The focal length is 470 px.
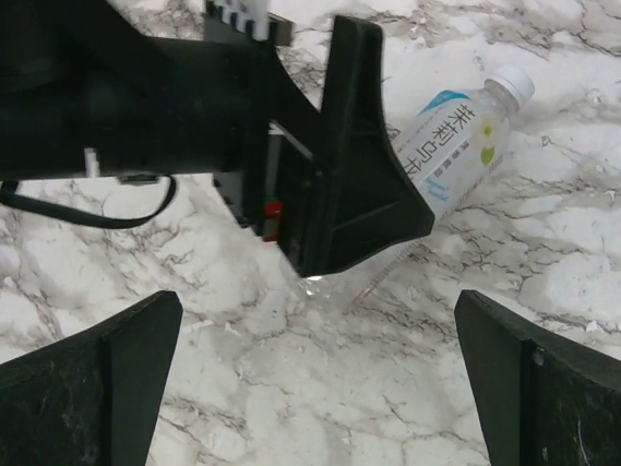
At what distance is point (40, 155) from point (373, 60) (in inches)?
4.73

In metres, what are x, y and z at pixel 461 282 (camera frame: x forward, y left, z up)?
(0.340, -0.110, -0.036)

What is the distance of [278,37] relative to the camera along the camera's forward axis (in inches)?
6.90

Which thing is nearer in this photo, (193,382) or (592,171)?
(592,171)

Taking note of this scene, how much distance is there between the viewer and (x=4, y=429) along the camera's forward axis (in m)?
0.072

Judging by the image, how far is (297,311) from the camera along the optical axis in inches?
15.15

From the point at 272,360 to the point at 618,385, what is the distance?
33.4cm

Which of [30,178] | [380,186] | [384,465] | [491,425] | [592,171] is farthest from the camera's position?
[384,465]

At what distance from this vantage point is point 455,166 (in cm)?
29.6

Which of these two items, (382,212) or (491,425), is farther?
(382,212)

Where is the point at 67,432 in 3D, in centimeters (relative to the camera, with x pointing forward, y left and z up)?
(8.8, 4.5, -3.7)

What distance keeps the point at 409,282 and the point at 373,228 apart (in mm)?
148

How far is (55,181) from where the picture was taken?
50.5cm

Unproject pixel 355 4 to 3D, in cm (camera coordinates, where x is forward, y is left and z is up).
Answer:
(40.4, -3.9, 19.5)

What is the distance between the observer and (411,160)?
30.2 cm

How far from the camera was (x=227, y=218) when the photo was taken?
1.382ft

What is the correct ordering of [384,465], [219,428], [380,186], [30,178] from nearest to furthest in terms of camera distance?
[30,178]
[380,186]
[384,465]
[219,428]

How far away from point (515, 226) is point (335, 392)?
184 mm

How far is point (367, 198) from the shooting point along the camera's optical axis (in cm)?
20.7

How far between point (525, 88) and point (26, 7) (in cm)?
28.0

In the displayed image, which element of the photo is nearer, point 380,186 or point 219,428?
point 380,186

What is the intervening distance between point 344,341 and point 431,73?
0.726 ft

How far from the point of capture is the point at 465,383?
1.080 ft
